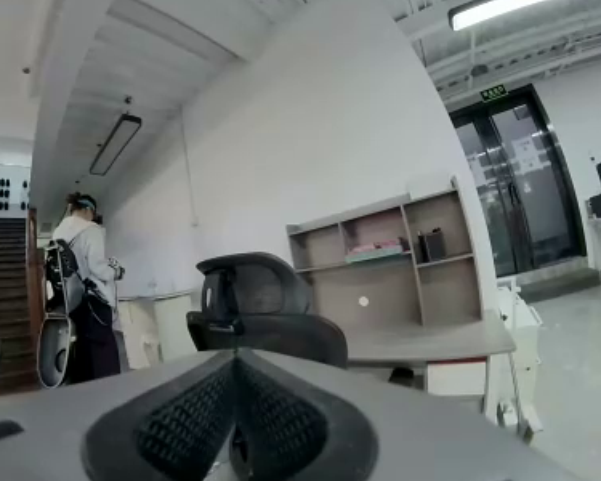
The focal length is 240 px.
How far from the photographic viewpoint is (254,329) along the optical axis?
0.505 m

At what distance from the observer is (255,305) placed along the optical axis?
553 mm

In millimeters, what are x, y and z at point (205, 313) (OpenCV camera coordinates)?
(-212, 173, 517)

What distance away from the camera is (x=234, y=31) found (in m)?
1.349

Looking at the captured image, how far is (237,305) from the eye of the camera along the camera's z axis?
55.6 centimetres

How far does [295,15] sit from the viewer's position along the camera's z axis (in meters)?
1.375

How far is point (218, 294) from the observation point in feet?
1.690

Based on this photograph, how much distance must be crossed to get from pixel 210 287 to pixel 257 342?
162mm

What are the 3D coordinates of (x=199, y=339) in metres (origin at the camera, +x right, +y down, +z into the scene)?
(-0.294, 0.306, 0.661)

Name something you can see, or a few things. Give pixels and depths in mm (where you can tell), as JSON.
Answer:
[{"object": "desk", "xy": [430, 340]}, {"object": "chair", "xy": [262, 308], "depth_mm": 546}]

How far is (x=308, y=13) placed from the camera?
1.378 meters

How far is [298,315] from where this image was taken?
19.16 inches
